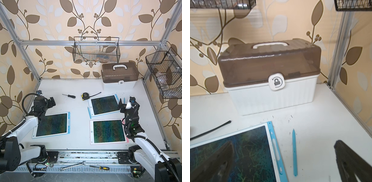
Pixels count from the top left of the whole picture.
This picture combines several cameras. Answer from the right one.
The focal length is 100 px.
Laterally, the blue-edged writing tablet @ (254, 149) lies away from the gripper tips by 7.6 cm to the left.
In the gripper's forward direction, the gap from the tips to the blue-edged writing tablet @ (254, 149) measures 12.3 cm.
From the fingertips, the distance to the blue stylus @ (294, 151) comes to 21.4 cm.
